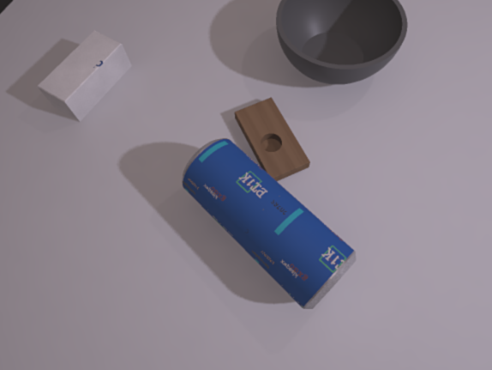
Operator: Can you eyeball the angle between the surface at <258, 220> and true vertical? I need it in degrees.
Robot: 68
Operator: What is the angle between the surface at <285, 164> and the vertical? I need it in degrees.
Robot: 90
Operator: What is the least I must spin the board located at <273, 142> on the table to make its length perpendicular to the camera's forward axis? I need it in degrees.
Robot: 66
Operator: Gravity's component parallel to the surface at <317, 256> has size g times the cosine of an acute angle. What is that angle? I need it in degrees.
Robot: 89
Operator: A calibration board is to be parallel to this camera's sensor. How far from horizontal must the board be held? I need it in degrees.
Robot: 23
